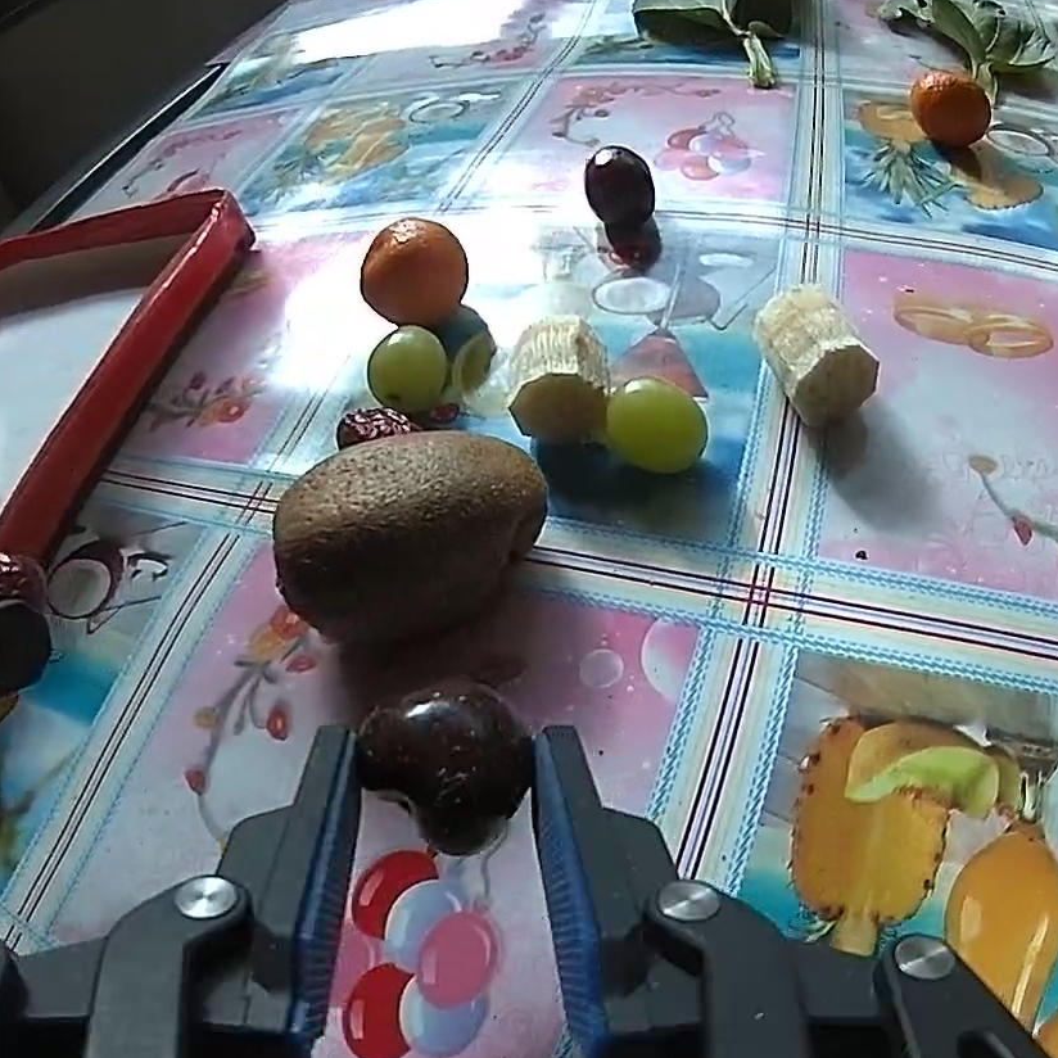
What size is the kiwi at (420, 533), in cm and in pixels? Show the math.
Actual span: about 6.0 cm
Opposite edges: (275, 558), (546, 513)
Apparent span = sqrt((546 - 275)^2 + (558 - 513)^2) = 275 px
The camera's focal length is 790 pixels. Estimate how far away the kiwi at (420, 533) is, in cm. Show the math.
Distance from the camera = focal length * actual span / apparent span = 790 * 6.0 / 275 = 17.2 cm
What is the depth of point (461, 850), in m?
0.117
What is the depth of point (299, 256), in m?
0.311
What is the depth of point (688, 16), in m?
0.355
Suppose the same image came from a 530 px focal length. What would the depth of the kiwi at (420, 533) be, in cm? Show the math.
Distance from the camera = focal length * actual span / apparent span = 530 * 6.0 / 275 = 11.6 cm
